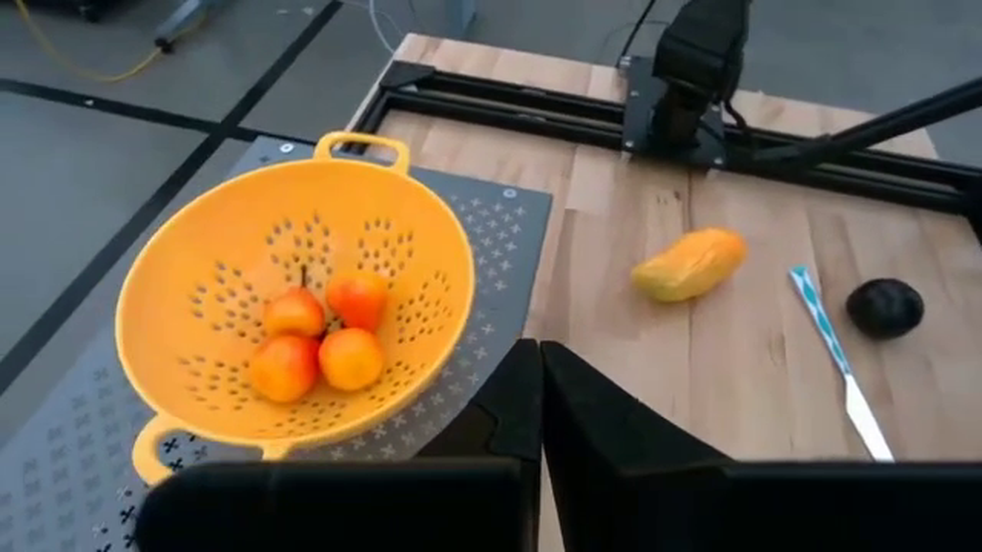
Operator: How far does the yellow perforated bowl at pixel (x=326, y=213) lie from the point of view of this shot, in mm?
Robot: 278 mm
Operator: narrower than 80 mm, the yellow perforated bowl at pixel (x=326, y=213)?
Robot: Nope
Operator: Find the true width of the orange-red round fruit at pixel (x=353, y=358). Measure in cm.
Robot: 2.9 cm
